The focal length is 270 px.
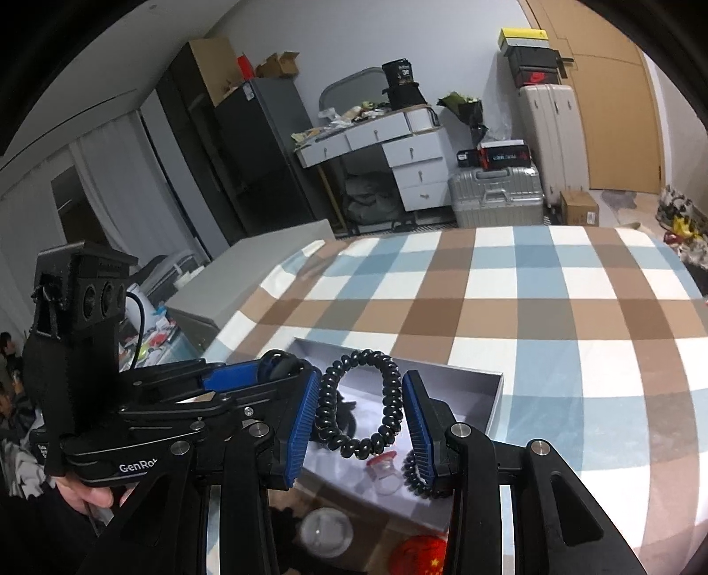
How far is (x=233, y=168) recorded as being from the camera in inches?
78.90

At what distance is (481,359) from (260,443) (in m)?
0.212

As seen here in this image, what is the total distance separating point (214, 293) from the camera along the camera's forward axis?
20.14 inches

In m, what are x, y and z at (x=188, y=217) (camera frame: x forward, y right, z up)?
(2.599, -2.011, 1.044)

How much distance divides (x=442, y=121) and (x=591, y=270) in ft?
5.667

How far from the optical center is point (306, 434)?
0.299 feet

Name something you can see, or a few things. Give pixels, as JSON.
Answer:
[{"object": "black spiral hair tie", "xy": [361, 398]}, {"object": "red badge", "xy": [421, 555]}]

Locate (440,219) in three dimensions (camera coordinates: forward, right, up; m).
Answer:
(1.596, 0.496, 0.548)

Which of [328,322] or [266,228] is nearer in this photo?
[328,322]

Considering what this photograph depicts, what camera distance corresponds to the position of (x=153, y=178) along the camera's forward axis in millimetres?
2315

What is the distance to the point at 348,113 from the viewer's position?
4.763 ft

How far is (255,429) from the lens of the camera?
7.6cm

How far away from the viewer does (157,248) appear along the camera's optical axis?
2.568 metres

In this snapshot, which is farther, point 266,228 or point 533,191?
point 266,228

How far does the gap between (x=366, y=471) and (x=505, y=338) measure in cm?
17.4

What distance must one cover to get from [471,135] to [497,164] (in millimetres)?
618

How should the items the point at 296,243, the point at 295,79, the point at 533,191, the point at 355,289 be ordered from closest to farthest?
1. the point at 355,289
2. the point at 296,243
3. the point at 533,191
4. the point at 295,79

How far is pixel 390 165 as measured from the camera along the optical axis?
1470 millimetres
